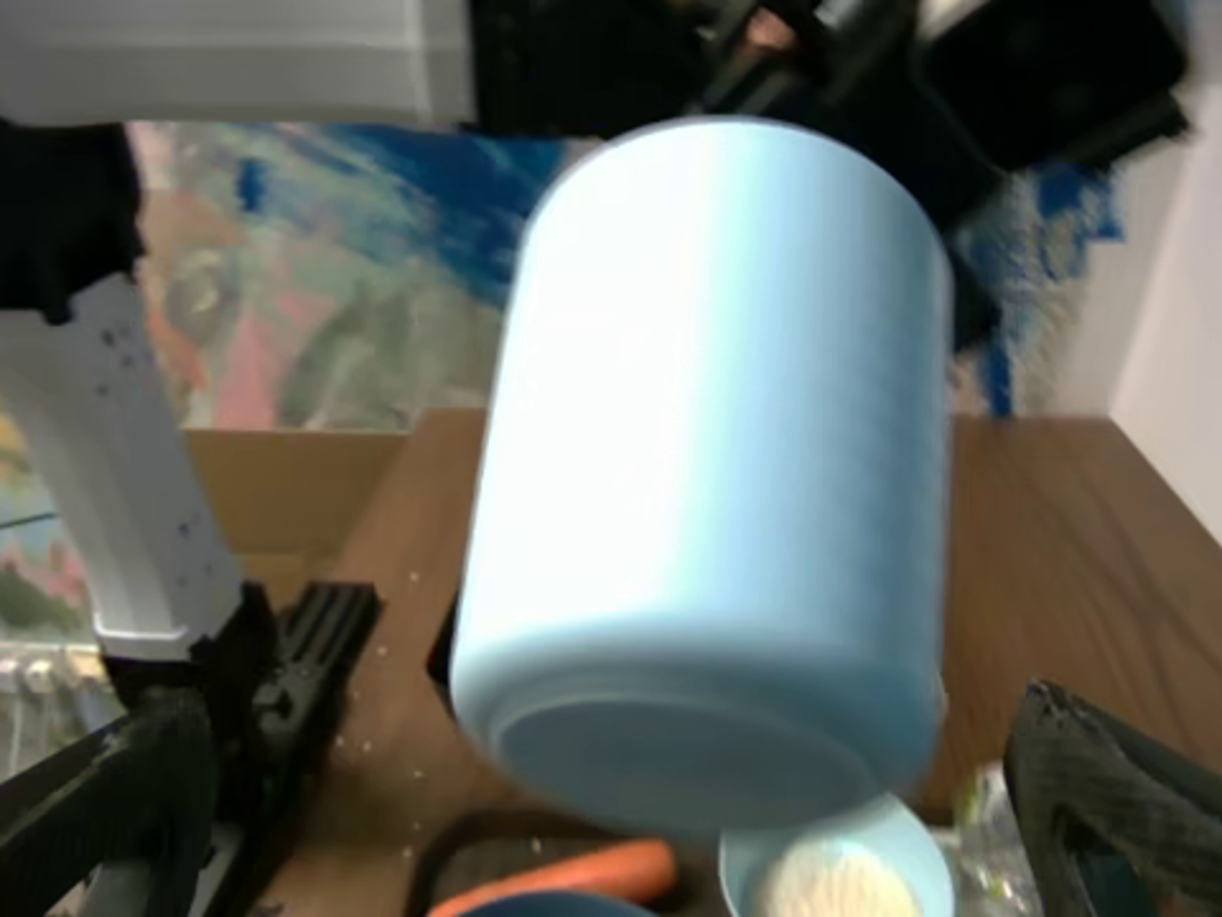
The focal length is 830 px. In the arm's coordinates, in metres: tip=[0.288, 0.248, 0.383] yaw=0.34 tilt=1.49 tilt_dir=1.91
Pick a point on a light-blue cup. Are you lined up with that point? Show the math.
Light-blue cup: at (915, 854)
Spot straight below the gripper: below the image
Error right in the image ≈ 0.154 m
Error up in the image ≈ 0.225 m
Image right, in the arm's axes = (cos(yaw), sin(yaw)) = (cos(0.34), sin(0.34)) = (0.943, 0.333)
Image up, in the arm's axes = (-sin(yaw), cos(yaw)) = (-0.333, 0.943)
Move = error right · image right + error up · image up = 0.154 · (0.943, 0.333) + 0.225 · (-0.333, 0.943) = (0.070, 0.263) m
New position = tip + move = (0.288, 0.248) + (0.070, 0.263) = (0.358, 0.511) m
Distance to move = √(0.070² + 0.263²) = 0.272 m
Lined up (within 0.02 m)? 0.272 ≥ 0.02, so no
